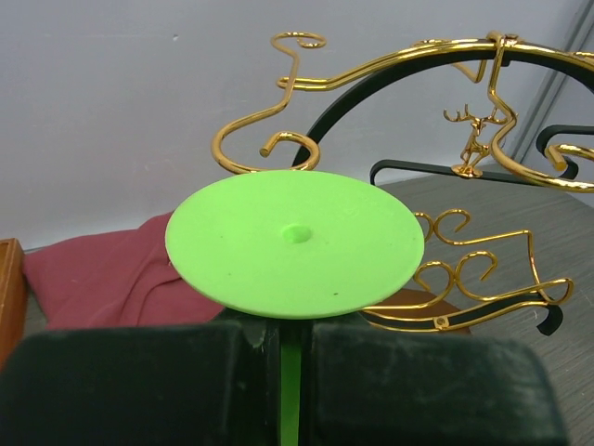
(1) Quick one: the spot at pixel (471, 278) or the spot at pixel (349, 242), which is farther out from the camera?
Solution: The spot at pixel (471, 278) is farther.
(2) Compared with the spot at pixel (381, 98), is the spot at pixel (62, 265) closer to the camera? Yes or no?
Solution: yes
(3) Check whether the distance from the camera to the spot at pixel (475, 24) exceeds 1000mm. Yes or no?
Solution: no
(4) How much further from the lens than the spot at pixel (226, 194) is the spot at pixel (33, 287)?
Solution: It's 252mm farther away.
